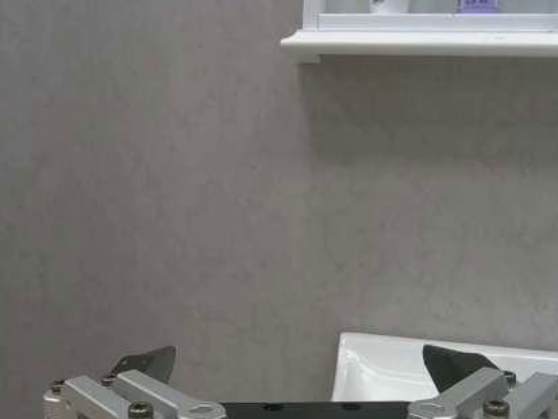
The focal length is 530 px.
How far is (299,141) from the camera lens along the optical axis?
726 mm

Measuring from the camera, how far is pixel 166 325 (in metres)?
0.81

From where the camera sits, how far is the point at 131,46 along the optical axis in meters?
0.75

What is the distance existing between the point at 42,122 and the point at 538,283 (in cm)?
73.7

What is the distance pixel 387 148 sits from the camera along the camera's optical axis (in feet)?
2.31

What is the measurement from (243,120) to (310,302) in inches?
10.70

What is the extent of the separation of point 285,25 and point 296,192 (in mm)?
221

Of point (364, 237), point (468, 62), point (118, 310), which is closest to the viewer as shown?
point (468, 62)

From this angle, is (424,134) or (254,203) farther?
(254,203)

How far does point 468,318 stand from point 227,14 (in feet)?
1.72

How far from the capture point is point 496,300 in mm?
711

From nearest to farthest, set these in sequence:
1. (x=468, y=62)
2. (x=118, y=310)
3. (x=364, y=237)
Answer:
(x=468, y=62), (x=364, y=237), (x=118, y=310)

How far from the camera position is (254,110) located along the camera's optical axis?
0.73m

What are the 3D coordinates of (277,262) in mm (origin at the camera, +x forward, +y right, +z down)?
(759, -2, 77)

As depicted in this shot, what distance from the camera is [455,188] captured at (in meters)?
0.70

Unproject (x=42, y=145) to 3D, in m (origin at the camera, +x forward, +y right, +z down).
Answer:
(0.798, -0.356, -0.096)

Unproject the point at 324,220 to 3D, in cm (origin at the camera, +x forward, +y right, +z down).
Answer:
(73.6, 6.4, 1.6)

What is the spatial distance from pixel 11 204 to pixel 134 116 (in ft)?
0.83

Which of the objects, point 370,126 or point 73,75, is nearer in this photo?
point 370,126

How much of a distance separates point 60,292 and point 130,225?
0.17 m

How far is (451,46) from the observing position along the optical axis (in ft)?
1.84

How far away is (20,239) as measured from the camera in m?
0.83

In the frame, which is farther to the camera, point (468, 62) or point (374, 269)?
point (374, 269)
